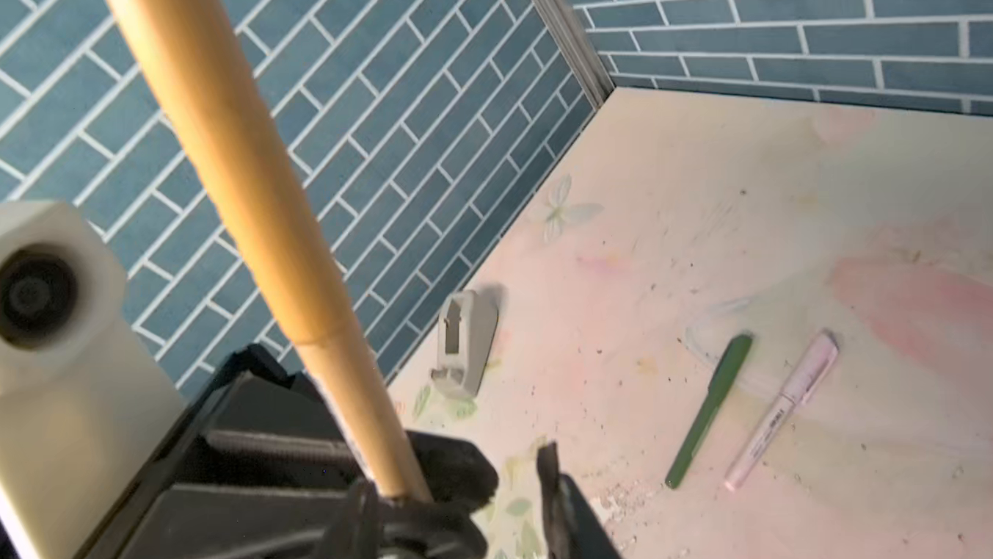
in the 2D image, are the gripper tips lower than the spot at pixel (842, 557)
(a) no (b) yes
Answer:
(a)
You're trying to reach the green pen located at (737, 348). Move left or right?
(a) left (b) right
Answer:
(b)
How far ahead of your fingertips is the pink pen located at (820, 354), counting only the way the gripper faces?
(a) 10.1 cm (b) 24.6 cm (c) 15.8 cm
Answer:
(b)
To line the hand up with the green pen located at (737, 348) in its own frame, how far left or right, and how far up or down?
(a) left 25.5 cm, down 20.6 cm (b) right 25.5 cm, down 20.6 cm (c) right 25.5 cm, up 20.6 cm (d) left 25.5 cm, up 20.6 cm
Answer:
(b)
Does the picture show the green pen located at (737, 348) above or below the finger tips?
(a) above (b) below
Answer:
(a)
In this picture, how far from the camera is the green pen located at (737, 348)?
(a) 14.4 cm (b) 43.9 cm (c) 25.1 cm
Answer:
(b)
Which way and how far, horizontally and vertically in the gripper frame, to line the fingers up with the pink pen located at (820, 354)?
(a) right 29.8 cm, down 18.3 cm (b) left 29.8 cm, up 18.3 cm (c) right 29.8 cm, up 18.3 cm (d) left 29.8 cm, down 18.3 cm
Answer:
(a)
